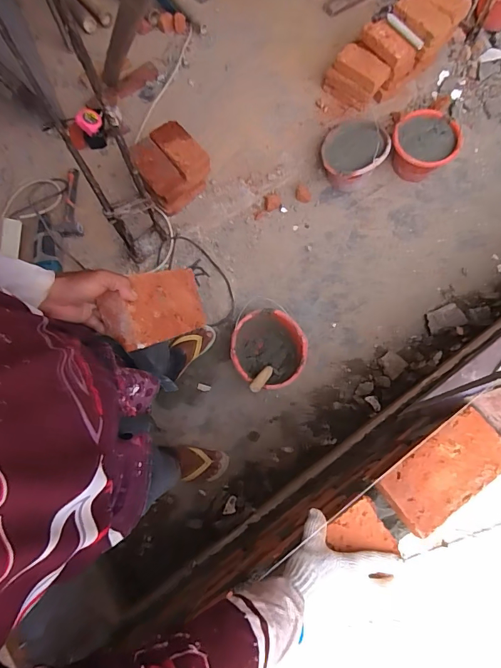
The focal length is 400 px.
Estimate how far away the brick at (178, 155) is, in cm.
136.2
